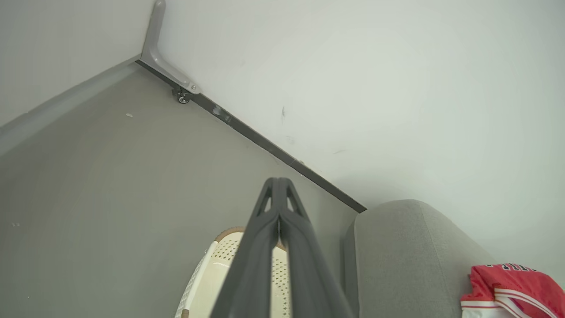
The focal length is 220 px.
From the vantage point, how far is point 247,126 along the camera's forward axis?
2.894ft

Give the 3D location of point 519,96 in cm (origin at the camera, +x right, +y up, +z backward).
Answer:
(71.8, 22.2, -60.5)

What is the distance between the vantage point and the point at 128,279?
0.436 meters

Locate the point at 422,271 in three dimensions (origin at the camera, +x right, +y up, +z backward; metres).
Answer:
(0.355, -0.259, -0.529)

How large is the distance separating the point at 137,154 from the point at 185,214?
0.718 ft

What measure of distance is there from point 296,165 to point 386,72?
49.3 centimetres

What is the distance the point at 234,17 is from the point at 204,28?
11.0cm

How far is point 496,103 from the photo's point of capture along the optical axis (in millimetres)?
638

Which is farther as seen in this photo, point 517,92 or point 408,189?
point 408,189

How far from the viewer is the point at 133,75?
738 millimetres

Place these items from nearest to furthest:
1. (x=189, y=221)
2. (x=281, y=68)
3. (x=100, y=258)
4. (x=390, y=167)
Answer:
(x=100, y=258) → (x=189, y=221) → (x=281, y=68) → (x=390, y=167)

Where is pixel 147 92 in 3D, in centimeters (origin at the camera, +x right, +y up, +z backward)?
(-47.3, 27.1, -73.8)

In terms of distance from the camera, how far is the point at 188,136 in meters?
0.737

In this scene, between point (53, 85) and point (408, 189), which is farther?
point (408, 189)

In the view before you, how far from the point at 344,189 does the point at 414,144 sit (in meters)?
0.351

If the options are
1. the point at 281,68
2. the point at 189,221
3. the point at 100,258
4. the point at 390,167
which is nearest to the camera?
the point at 100,258

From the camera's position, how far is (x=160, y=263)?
0.488m

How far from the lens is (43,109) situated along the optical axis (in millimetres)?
488

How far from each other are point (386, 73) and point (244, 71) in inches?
18.41

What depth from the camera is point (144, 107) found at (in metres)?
0.695

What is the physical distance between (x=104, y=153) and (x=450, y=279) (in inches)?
36.28

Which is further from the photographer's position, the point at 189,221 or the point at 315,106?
the point at 315,106

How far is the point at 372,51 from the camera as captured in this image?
630 millimetres
